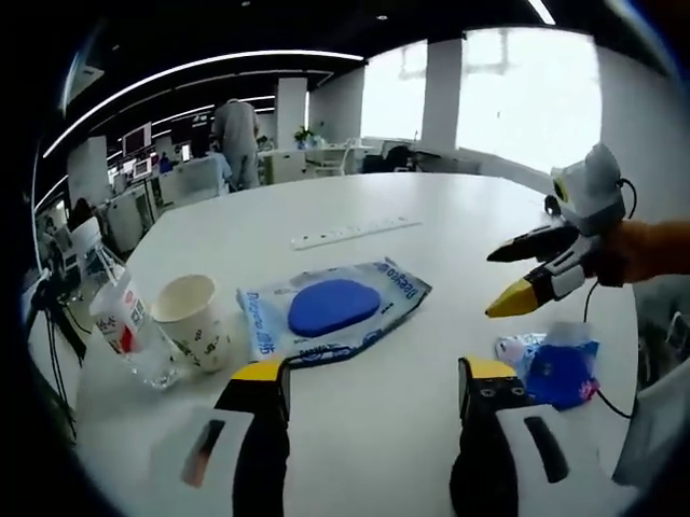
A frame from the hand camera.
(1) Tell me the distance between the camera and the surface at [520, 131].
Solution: Roughly 5.5 ft from the viewpoint.
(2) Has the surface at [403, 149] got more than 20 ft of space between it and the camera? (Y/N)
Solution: N
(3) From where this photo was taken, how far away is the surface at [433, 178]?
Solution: I'd say 3.5 ft.
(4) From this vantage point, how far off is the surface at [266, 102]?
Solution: The camera is 14.3 ft from the surface at [266, 102].
